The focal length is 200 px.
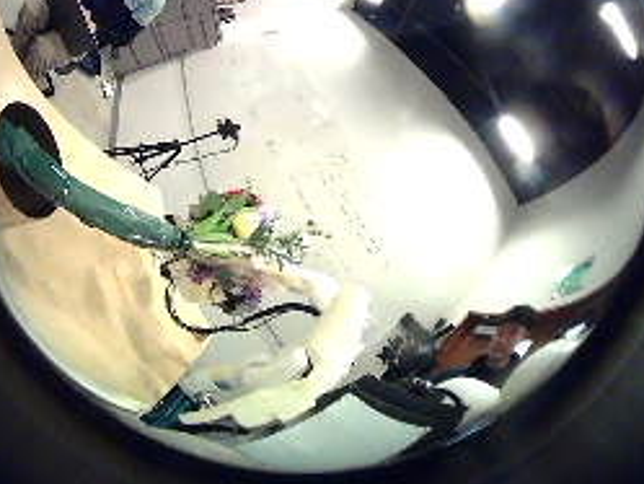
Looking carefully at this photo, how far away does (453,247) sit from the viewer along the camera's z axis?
167.8 centimetres

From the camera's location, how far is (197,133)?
1.240m

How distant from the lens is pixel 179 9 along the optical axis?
1.855 feet

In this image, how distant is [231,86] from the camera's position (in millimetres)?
1250

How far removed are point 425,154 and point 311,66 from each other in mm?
1498

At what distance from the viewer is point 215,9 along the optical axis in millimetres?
723

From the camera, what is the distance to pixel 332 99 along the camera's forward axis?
1472 millimetres

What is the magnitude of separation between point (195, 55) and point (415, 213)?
2706mm

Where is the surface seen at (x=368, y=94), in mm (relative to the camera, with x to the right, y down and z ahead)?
(519, -1380, 1553)

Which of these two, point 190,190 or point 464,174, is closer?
point 190,190

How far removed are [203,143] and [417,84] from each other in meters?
2.477

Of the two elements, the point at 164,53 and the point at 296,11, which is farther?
the point at 296,11

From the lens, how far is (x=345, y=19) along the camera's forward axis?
1.524 metres

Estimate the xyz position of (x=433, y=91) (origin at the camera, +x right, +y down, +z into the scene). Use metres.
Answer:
(1.480, -1.599, 1.759)

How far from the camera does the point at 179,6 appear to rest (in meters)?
0.540

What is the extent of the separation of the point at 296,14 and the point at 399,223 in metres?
2.973

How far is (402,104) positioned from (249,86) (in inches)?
63.73

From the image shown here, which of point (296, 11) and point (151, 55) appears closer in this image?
point (151, 55)

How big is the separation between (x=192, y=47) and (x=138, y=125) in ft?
3.483

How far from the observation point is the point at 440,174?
169.3 centimetres

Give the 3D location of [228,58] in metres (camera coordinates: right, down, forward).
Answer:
(-0.991, -1.694, 1.217)
